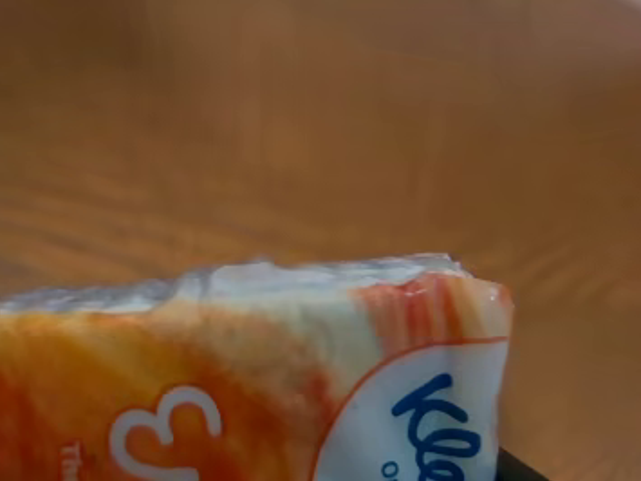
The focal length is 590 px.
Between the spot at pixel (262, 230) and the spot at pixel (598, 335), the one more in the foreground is the spot at pixel (262, 230).
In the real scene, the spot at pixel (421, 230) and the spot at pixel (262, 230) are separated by 15.4 centimeters, point to point.
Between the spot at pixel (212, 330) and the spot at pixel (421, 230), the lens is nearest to the spot at pixel (212, 330).
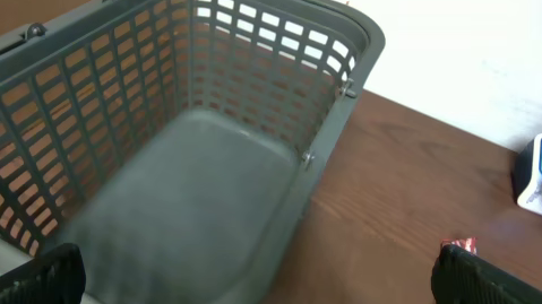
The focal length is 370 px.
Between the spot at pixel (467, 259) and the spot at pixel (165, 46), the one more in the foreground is the spot at pixel (467, 259).
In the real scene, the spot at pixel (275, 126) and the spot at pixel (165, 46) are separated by 20.7 centimeters, point to point.
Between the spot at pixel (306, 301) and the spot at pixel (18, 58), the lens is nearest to the spot at pixel (18, 58).
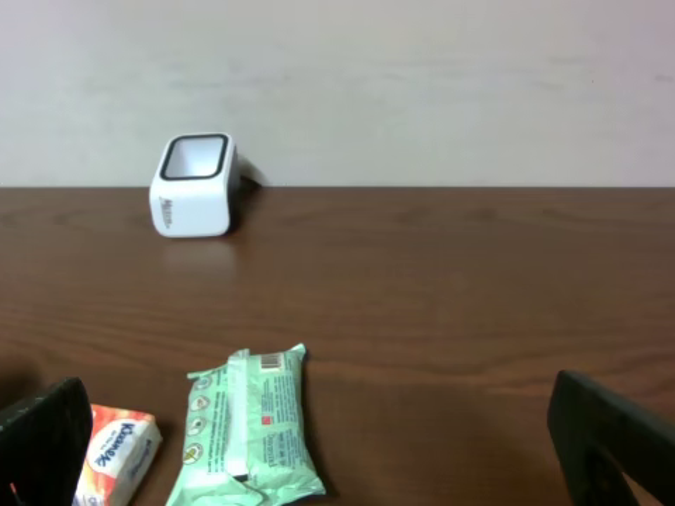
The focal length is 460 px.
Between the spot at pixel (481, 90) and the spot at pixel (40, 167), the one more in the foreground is the spot at pixel (481, 90).
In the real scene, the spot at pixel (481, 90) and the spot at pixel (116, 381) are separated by 48.2 centimeters, point to point.
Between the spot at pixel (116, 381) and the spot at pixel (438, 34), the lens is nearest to the spot at pixel (116, 381).
